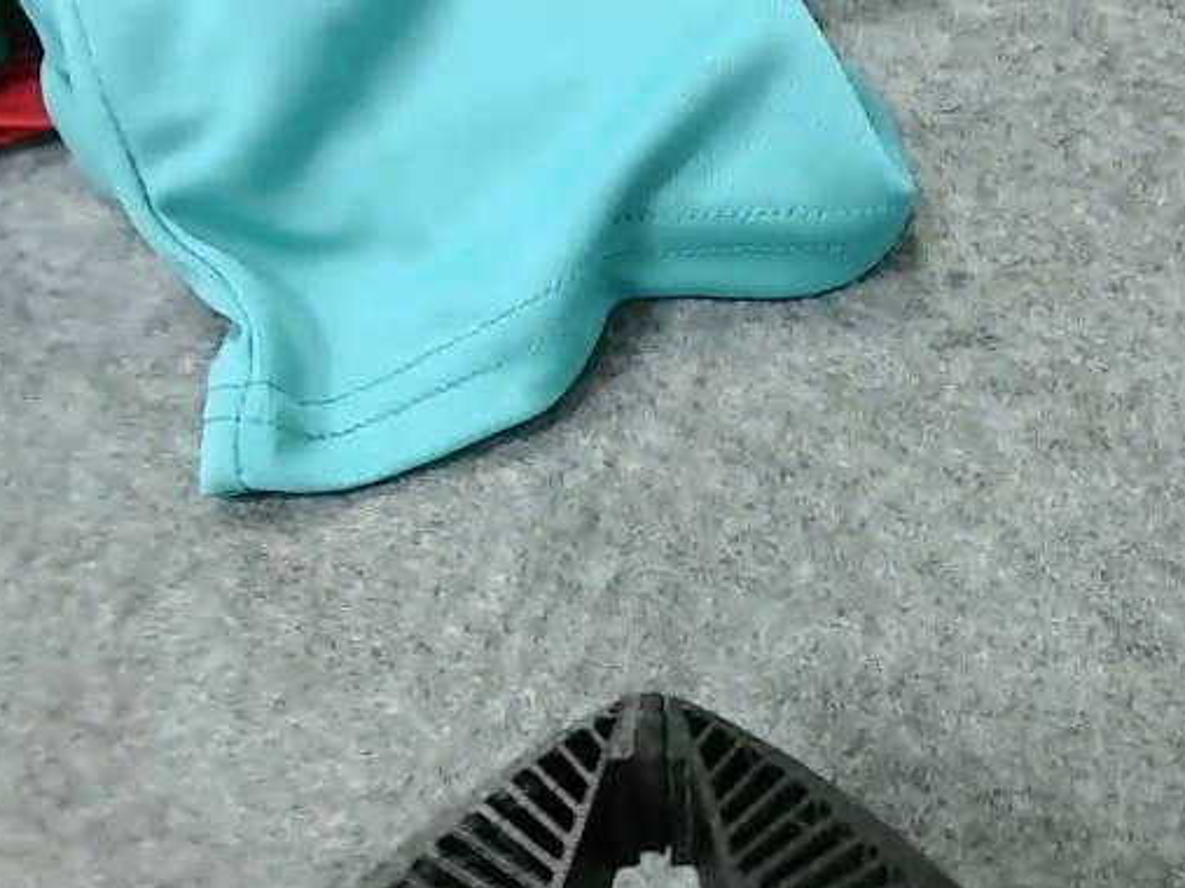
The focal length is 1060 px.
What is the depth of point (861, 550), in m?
0.180
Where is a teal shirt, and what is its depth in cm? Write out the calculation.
Pixel: (503, 188)
Endpoints: (155, 247), (891, 247)
Span in pixels = 891 − 155 = 736 px
True span ≈ 13.3 cm
Depth = focal length × true span ÷ span in pixels = 1060 × 13.3 ÷ 736 = 19.2 cm
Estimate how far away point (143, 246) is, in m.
0.218
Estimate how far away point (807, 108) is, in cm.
18.2
